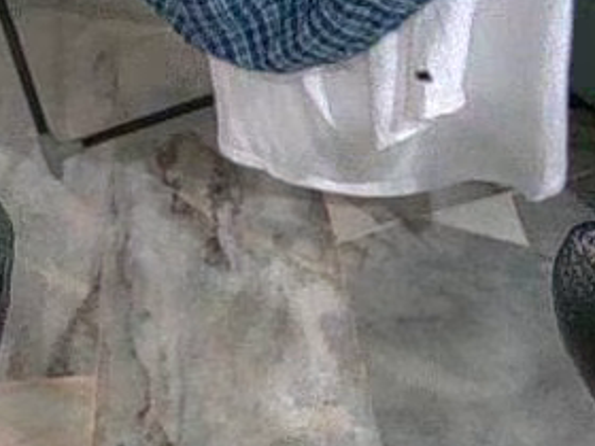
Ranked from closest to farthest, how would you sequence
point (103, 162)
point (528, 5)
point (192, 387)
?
point (528, 5) < point (192, 387) < point (103, 162)

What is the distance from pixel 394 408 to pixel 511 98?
337mm

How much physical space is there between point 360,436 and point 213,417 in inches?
5.88

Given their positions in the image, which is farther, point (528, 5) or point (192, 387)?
point (192, 387)

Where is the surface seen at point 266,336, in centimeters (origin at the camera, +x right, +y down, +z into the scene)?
(-3.6, 12.6, 96.4)

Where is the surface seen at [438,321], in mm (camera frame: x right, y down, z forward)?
(157, 110, 982)

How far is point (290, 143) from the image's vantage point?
1005 mm

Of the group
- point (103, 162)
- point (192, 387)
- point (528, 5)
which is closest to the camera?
point (528, 5)

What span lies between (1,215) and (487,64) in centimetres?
73.3

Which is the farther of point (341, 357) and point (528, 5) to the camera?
point (341, 357)

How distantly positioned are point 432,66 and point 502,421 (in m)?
0.37

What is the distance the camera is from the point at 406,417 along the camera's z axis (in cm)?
89.1

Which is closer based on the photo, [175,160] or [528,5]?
[528,5]

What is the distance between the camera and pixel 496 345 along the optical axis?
0.96 meters

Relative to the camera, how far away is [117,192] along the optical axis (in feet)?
3.72

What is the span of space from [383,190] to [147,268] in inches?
11.71

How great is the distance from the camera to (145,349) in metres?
0.95

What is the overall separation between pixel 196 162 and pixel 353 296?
1.040 feet

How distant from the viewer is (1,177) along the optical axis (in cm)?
115.3

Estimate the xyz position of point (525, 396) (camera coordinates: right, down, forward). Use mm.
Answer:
(235, 178, 914)

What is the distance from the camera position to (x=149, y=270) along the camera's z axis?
1.03 metres

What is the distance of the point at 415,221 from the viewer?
1.10 metres

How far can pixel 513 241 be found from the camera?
1.08m
